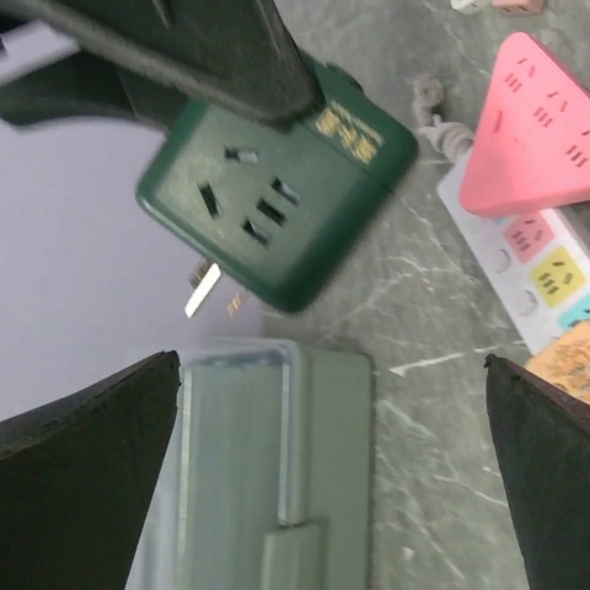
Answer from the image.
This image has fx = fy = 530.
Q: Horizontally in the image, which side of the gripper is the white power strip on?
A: Right.
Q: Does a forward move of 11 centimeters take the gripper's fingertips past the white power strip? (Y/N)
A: N.
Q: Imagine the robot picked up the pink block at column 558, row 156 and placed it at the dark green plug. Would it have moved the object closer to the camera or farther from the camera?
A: Closer.
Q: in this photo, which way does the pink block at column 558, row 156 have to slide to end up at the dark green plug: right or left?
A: Left.
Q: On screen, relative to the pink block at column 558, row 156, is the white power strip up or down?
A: Down.
